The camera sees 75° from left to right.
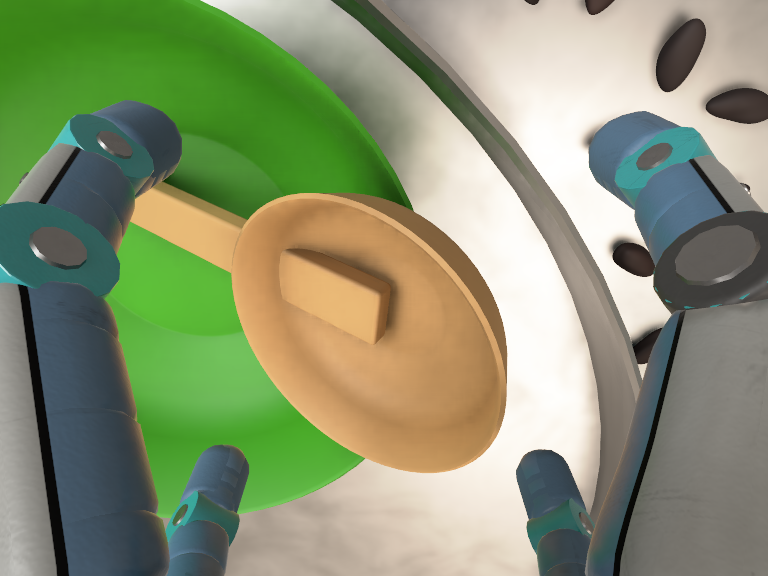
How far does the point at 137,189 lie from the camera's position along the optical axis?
83 mm

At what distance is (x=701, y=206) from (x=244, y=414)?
0.955ft

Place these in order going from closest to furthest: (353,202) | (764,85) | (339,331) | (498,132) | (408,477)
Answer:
(353,202), (498,132), (339,331), (764,85), (408,477)

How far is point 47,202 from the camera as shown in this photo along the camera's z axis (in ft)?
0.205

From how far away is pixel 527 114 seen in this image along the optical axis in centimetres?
26.3

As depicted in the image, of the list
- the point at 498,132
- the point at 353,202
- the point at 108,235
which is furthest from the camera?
the point at 498,132

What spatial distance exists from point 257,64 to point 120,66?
72mm

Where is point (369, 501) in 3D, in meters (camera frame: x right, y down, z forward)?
(-0.012, 0.171, 0.402)

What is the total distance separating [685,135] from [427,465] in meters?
0.154

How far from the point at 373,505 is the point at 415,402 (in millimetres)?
224

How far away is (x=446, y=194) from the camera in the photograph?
0.275 m

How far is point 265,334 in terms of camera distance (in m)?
0.224

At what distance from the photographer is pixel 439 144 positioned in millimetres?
262

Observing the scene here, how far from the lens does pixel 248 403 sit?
31.3 cm

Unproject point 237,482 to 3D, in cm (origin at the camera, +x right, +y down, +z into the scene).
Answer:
(-4.1, 5.5, 14.1)

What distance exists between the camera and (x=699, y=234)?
6.1 cm

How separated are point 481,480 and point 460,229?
0.211m

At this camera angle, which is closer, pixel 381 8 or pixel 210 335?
pixel 381 8

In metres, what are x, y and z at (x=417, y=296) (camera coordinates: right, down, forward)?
(0.013, 0.003, 0.198)

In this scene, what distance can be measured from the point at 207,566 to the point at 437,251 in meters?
0.098

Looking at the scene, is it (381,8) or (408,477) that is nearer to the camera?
(381,8)

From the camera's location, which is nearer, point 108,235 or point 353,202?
point 108,235

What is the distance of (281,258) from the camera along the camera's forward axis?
0.211m
